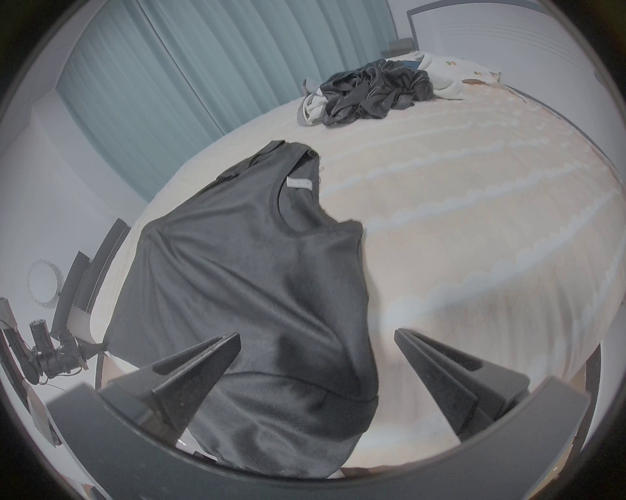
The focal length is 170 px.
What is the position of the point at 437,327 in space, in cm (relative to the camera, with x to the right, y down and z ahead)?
(7.9, 4.9, 8.7)

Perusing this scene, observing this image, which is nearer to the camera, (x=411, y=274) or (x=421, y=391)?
(x=421, y=391)

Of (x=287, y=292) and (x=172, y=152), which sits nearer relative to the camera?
(x=287, y=292)

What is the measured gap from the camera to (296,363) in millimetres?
100

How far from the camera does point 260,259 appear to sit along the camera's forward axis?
0.17 metres

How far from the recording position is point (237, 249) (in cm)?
18.9

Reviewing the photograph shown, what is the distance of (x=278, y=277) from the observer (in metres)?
0.14

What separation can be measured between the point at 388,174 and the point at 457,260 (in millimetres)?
121

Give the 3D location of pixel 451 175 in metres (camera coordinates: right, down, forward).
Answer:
(0.151, -0.082, 0.143)

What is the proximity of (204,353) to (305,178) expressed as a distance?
0.707 feet

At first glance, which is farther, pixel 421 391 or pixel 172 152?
pixel 172 152

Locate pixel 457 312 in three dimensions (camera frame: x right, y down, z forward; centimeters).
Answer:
(9.4, 4.0, 8.5)

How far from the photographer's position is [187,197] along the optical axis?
42.7 cm

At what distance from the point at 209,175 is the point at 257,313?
1.665ft

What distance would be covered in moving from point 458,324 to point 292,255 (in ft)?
0.45

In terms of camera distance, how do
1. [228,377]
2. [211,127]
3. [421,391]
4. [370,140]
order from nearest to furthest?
[421,391], [228,377], [370,140], [211,127]

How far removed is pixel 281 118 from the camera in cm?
58.2

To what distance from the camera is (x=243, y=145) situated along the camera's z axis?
0.51m

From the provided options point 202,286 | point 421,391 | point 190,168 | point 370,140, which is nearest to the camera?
point 421,391

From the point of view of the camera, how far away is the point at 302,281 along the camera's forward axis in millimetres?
132

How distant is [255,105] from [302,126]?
126.6cm

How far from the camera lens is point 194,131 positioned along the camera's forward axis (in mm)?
1208

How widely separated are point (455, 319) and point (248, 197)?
28.2cm
